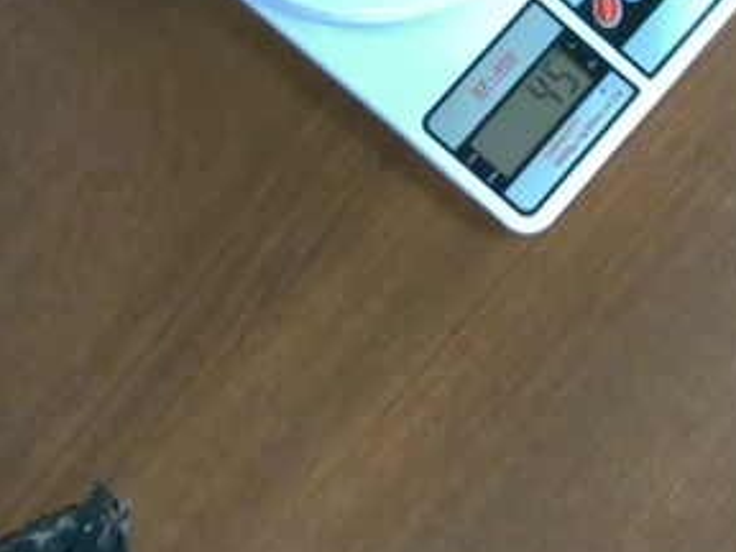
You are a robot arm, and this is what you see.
Pixel (131, 67) closer than 90 centimetres to the lens? Answer: Yes.
Who's farther from the camera here, pixel (208, 31) or pixel (525, 136)? Answer: Pixel (208, 31), I'd say.
Please give distance of pixel (525, 136) from pixel (548, 497). Answer: Somewhere around 13.8 centimetres.
